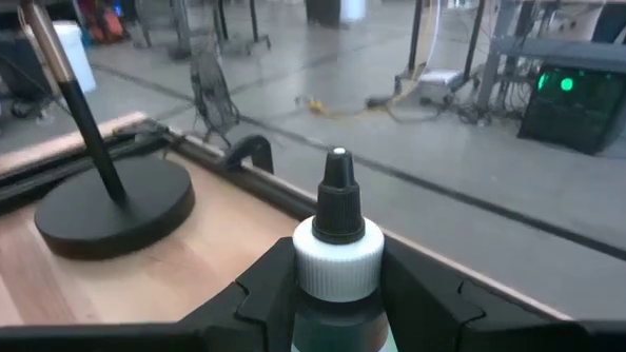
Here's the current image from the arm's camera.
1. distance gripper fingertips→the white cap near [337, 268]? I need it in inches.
About 0.7 inches.
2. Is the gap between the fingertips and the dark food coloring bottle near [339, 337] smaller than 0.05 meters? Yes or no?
Yes
